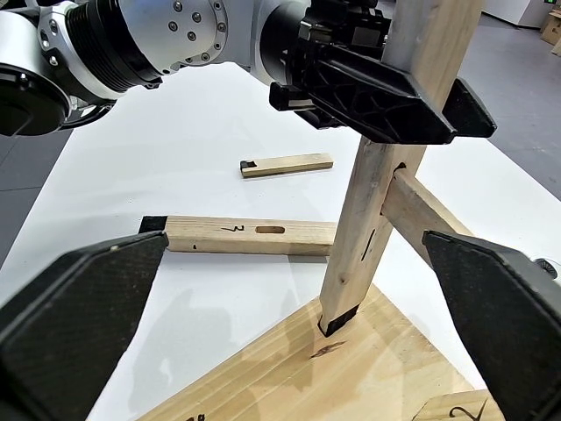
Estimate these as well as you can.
### Please tell me the depth of the spot at pixel (109, 341) as seen from the camera. Report lengths in cm.
About 7 cm

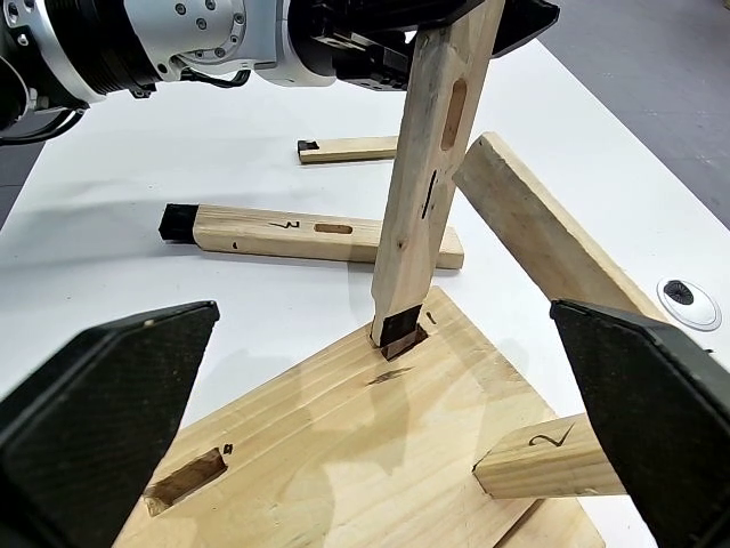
### Please tell me the depth of the spot at pixel (210, 321) as seen from the camera. Report lengths in cm.
About 9 cm

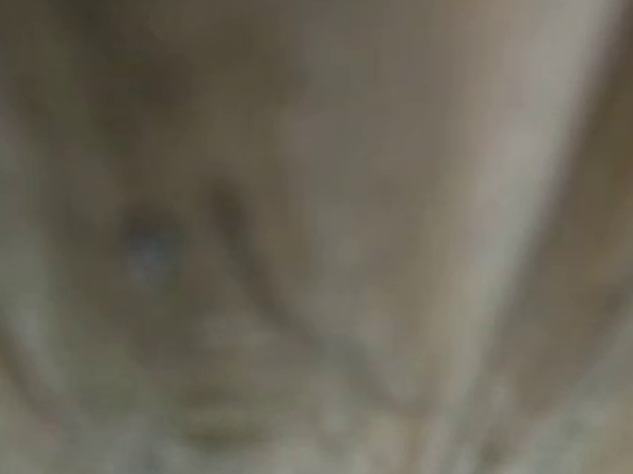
### Please tell me the depth of the spot at pixel (103, 78) as seen from the camera. Report lengths in cm.
About 4 cm

